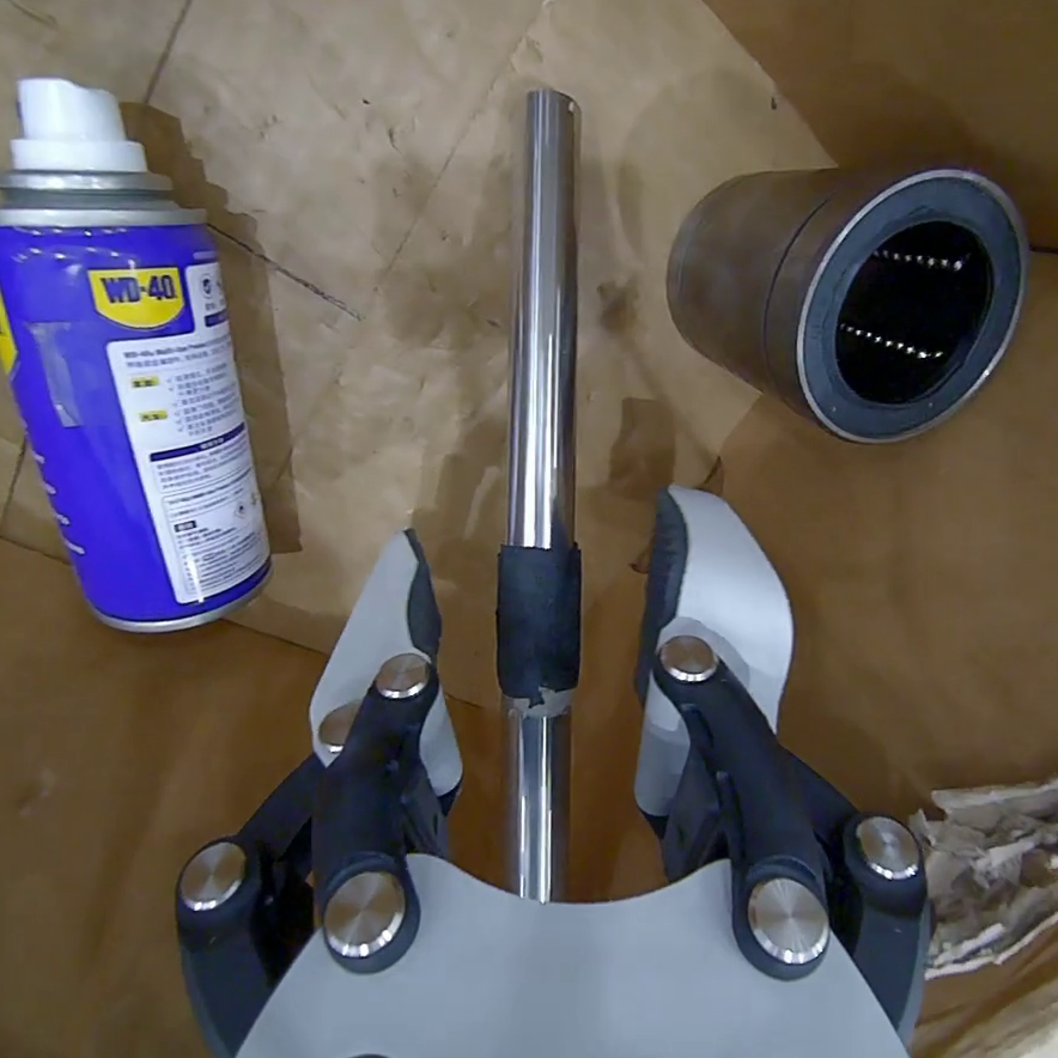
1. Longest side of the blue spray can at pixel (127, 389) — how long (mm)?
119 millimeters
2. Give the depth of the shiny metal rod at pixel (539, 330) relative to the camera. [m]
0.103 meters
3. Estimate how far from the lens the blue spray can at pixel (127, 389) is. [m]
0.117 meters
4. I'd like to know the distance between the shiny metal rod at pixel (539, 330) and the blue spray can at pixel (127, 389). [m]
0.087 meters
